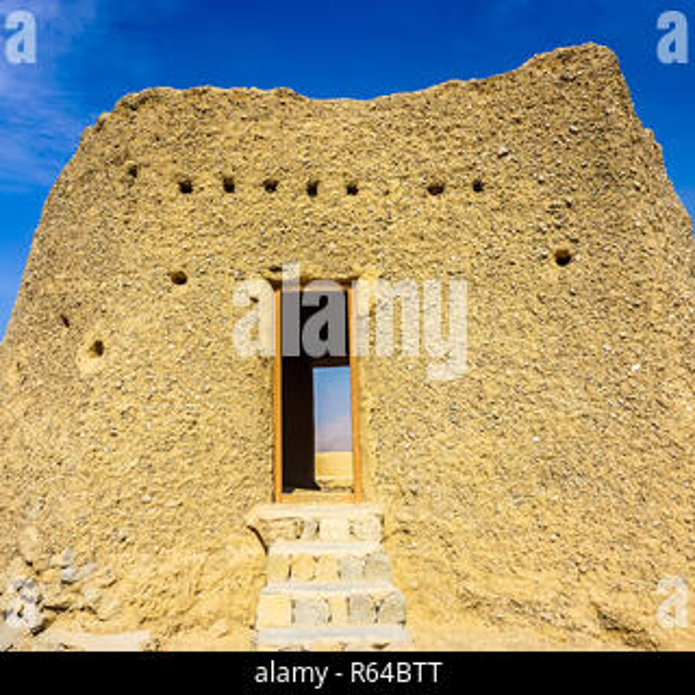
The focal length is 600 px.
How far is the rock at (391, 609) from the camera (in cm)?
482.0
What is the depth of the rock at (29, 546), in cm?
566.0
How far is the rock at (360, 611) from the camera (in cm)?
479.3
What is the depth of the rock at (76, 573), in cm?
539.5
